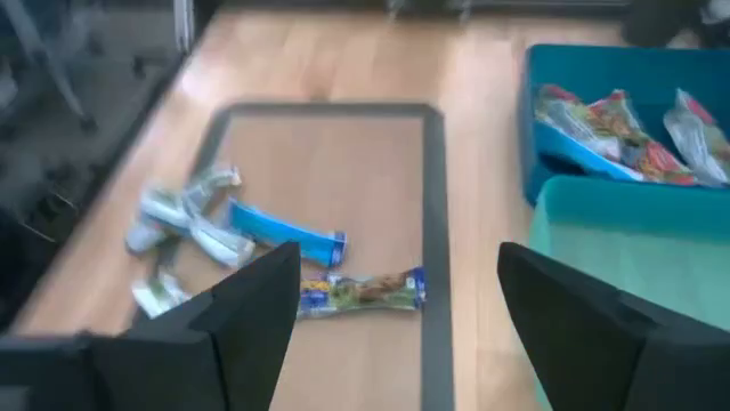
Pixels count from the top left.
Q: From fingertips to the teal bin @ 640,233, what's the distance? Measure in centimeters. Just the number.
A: 34.6
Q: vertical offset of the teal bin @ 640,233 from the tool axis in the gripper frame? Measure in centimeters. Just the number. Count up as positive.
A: -9.4
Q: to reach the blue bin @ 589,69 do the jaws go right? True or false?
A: True
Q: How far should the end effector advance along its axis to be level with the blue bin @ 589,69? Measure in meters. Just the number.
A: 0.336
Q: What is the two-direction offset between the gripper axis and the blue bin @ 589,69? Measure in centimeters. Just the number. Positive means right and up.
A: 23.9, 5.1
